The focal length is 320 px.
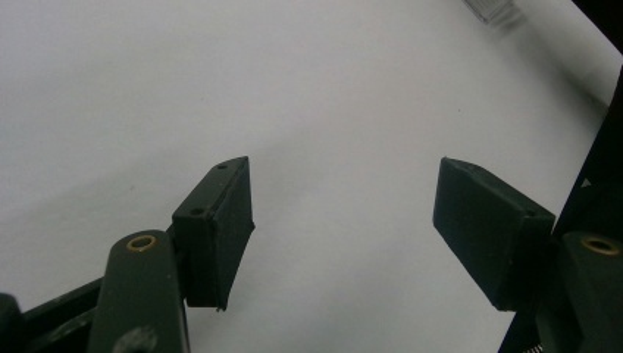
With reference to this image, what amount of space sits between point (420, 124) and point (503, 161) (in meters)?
0.080

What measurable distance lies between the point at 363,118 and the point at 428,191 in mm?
63

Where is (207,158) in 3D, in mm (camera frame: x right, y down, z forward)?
(-51, -9, 157)

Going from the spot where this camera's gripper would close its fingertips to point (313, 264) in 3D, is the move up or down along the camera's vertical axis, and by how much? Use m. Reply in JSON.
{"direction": "down", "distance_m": 0.041}

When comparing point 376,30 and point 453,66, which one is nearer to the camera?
point 376,30

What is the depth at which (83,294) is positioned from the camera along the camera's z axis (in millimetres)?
61

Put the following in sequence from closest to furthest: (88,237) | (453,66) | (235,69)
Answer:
(88,237) < (235,69) < (453,66)

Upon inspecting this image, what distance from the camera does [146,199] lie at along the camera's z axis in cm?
13.9

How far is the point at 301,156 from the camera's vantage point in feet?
0.584

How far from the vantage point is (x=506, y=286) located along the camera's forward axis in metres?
0.076

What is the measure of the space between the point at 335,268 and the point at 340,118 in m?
0.091

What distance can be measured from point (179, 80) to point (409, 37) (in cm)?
18.8

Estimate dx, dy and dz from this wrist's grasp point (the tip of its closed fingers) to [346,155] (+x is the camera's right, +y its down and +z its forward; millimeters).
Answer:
(11, -15, 79)

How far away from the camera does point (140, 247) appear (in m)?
0.069

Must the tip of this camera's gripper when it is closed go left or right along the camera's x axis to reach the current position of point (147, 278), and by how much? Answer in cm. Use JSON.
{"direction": "left", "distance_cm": 4.0}

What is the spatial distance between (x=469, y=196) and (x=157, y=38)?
0.170 meters

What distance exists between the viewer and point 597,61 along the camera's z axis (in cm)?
39.6

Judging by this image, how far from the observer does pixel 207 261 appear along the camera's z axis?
73 mm

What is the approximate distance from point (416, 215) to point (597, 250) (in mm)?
130

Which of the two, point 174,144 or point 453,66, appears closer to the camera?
point 174,144

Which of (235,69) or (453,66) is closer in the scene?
(235,69)

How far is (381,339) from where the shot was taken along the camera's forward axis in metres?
0.157

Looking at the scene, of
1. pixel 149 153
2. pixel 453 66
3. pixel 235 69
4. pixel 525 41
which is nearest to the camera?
pixel 149 153

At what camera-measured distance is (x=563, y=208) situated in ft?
0.844

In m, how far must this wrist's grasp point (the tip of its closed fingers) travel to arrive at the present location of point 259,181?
0.063

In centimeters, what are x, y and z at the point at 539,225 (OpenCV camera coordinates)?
(5.1, 1.1, 7.1)

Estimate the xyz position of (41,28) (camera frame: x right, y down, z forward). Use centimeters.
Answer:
(-12.7, -7.0, 14.9)
